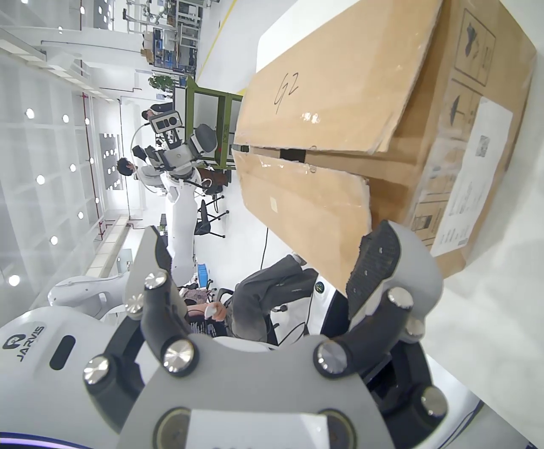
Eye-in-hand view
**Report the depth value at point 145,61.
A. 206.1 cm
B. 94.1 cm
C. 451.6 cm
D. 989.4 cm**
C

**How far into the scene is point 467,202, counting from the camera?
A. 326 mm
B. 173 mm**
B

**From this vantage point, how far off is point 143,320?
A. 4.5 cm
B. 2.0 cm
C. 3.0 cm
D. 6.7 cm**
D

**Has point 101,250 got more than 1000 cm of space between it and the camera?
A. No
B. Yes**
A

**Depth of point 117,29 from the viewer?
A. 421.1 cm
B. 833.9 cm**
A

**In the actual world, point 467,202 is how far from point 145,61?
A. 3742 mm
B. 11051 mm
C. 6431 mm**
C

